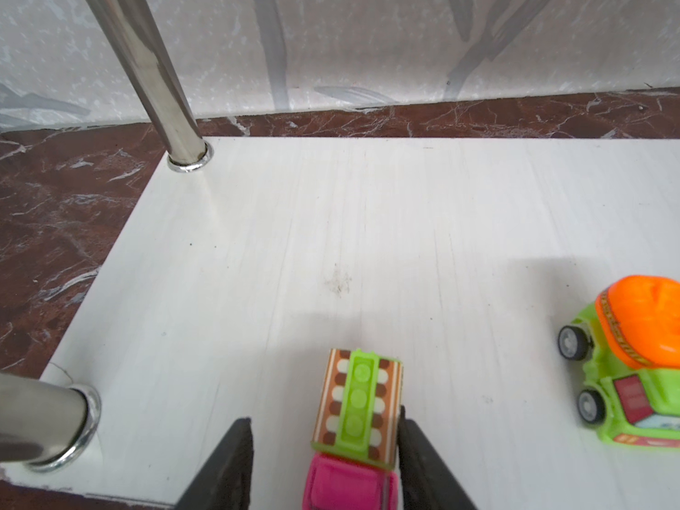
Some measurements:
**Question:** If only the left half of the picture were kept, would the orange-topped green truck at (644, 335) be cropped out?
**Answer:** yes

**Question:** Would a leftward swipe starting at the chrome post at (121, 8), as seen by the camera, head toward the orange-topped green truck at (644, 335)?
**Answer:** no

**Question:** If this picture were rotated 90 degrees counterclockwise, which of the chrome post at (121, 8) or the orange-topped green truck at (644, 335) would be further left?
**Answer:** the chrome post

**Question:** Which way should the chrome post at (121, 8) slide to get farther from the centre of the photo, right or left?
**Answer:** left

